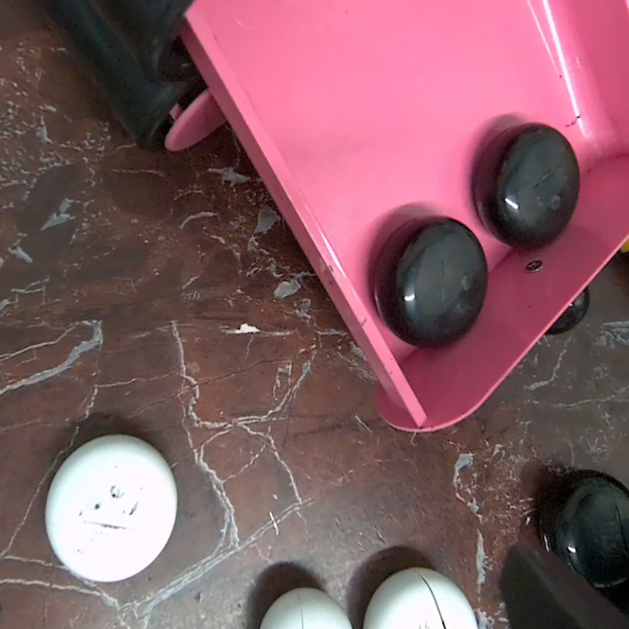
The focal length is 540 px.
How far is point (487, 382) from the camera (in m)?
0.193
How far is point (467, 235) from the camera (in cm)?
21.0
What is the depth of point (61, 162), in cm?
23.7
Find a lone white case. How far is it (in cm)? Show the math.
Position in the image: (111, 506)
Endpoints: (45, 508), (176, 508)
Size in the image = 176 − 45 = 131 px
Real size ≈ 4.9 cm
Distance = focal length × real size / size in the image = 540 × 4.9 / 131 = 20.2 cm
